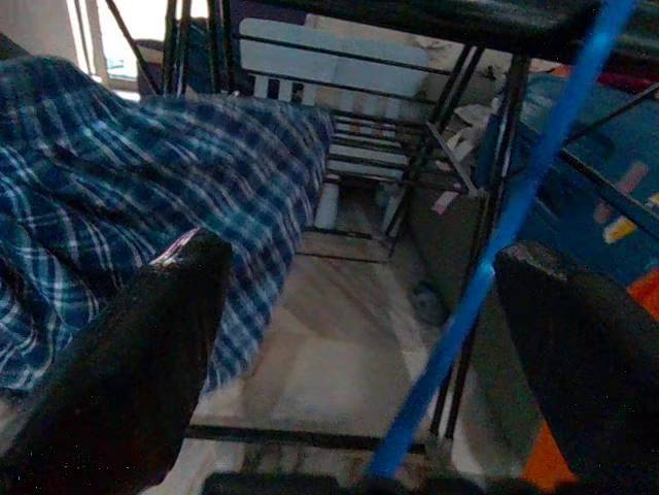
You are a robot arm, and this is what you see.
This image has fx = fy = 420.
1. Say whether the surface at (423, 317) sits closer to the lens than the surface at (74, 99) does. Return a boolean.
False
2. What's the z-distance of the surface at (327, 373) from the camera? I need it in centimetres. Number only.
89.8
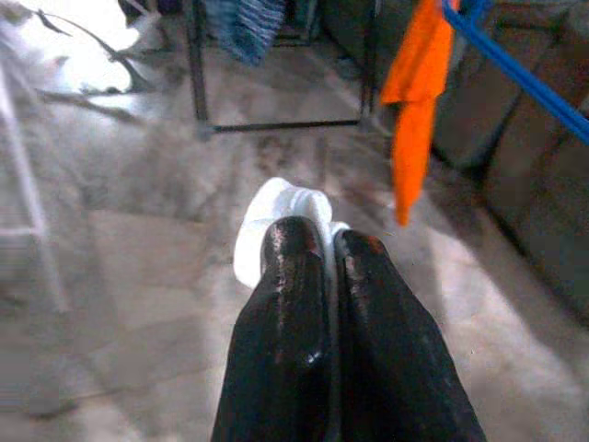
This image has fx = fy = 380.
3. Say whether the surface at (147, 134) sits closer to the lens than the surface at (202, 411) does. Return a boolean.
False
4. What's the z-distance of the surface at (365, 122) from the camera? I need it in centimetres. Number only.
119.9
